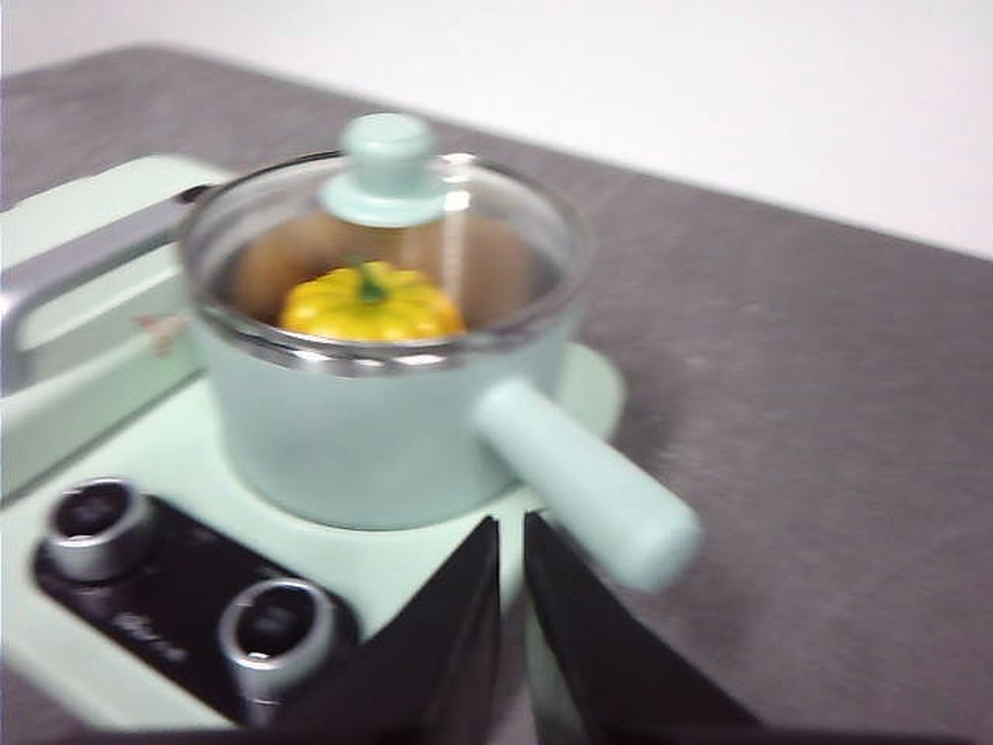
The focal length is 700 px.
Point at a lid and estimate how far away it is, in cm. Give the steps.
Location: (494, 244)
Edges: (194, 305), (556, 196)
Span in pixels = sqrt((556 - 194)**2 + (305 - 196)**2) = 378 px
True span ~ 15.8 cm
Distance from the camera = focal length * true span / span in pixels = 700 * 15.8 / 378 = 29.3 cm
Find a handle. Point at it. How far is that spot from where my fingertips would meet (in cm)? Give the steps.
Where the fingertips would meet: at (514, 538), depth ~ 12.3 cm
Handle: at (622, 516), depth ~ 20.7 cm
Forward = object depth - fingertip depth = 20.7 - 12.3 = 8.4 cm
Right of the fingertips ~ 3.3 cm
Down from the fingertips ~ 1.4 cm
Distance = sqrt(forward**2 + right**2 + down**2) = sqrt(8.4**2 + 3.3**2 + 1.4**2) = 9.1 cm
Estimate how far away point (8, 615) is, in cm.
23.9
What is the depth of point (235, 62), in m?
0.908
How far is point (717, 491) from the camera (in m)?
0.383
